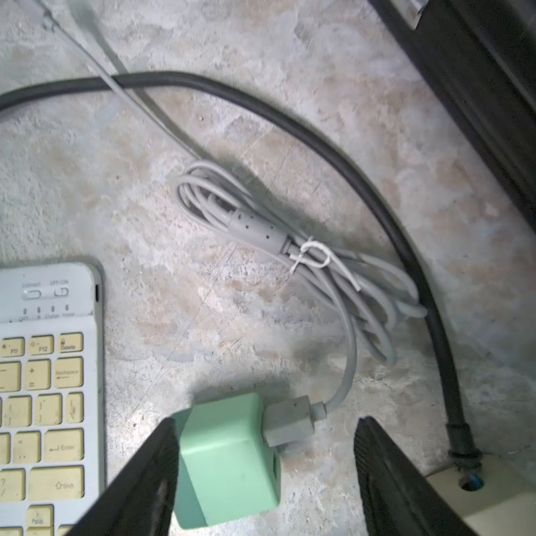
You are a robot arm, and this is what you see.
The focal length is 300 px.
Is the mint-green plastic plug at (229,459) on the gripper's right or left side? left
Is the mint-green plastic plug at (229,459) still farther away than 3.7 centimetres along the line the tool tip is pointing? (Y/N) N
